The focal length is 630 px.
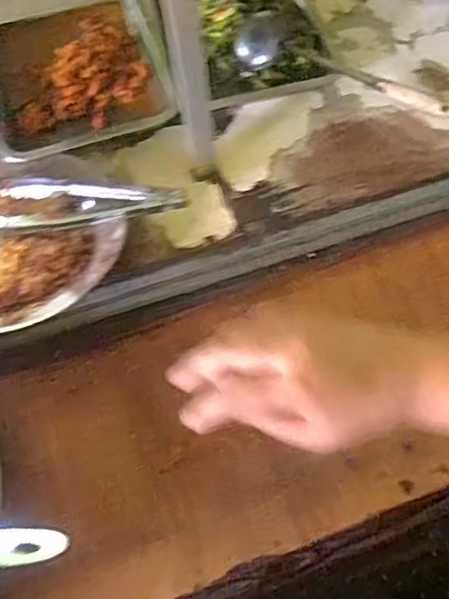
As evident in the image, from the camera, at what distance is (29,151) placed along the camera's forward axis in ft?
2.211

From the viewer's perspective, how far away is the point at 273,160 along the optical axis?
679 mm

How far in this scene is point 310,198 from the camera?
2.112ft

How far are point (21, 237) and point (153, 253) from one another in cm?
12.5

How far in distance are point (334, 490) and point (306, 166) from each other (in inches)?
12.69

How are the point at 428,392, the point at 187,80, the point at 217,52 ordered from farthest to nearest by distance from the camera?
the point at 217,52 → the point at 187,80 → the point at 428,392

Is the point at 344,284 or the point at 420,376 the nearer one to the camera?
the point at 420,376

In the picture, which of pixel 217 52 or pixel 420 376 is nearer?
pixel 420 376

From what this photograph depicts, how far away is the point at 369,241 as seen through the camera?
652 millimetres

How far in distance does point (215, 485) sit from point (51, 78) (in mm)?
495

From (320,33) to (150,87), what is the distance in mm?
214

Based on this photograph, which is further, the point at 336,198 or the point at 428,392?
the point at 336,198

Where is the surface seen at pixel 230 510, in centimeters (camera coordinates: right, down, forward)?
(0.7, 17.5, 55.6)

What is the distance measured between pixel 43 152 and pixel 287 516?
43.8cm

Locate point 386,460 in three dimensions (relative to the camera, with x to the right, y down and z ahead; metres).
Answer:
(0.141, 0.136, 0.554)

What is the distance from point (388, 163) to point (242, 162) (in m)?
0.160

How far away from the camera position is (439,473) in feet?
1.788

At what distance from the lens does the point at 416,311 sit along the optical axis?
2.050 ft

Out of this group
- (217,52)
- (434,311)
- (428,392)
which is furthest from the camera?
(217,52)

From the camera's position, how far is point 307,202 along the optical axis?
642 millimetres

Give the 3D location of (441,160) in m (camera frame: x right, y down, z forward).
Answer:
(0.240, -0.154, 0.665)

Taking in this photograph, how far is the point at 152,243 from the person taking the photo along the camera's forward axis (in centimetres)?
63.4

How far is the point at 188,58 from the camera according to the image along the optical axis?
20.83 inches
